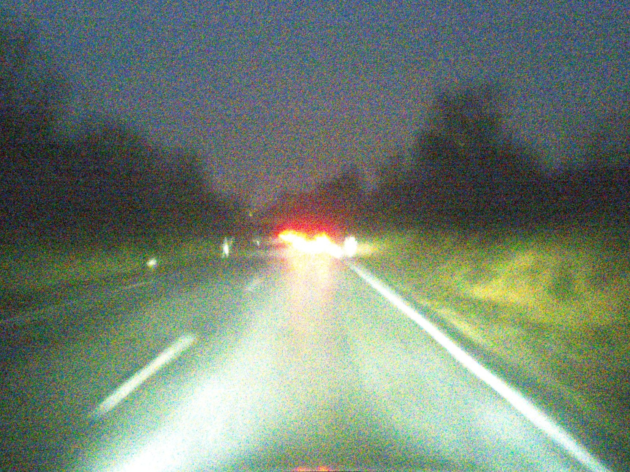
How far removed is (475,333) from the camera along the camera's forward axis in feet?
31.8

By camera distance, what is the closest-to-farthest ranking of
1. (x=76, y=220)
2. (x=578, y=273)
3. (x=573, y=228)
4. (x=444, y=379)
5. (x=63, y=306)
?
(x=444, y=379) < (x=63, y=306) < (x=578, y=273) < (x=573, y=228) < (x=76, y=220)

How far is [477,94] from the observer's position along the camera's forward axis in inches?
1377

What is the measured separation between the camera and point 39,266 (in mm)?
22725

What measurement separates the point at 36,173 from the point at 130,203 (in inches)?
482

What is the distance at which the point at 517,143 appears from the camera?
2985 centimetres

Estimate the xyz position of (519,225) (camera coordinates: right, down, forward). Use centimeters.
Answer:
(784, -36, 2423)

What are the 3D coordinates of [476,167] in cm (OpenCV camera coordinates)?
(824, -334, 3220)

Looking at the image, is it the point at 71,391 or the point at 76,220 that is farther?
the point at 76,220

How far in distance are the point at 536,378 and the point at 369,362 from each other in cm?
188

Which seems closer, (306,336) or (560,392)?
(560,392)

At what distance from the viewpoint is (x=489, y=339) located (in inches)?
358

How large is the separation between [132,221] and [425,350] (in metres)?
32.1

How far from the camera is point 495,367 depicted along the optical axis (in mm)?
7234

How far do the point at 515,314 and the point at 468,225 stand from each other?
64.4ft

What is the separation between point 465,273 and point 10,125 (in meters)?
18.8

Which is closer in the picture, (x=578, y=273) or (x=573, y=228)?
(x=578, y=273)

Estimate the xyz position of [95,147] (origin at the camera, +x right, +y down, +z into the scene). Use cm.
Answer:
(-1241, -479, 3622)

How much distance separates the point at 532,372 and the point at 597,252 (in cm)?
943

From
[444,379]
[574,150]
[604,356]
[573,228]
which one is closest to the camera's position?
[444,379]

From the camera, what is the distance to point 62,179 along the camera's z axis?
28519 mm

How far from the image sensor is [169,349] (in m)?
8.24

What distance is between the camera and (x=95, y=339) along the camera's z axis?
9.34 m
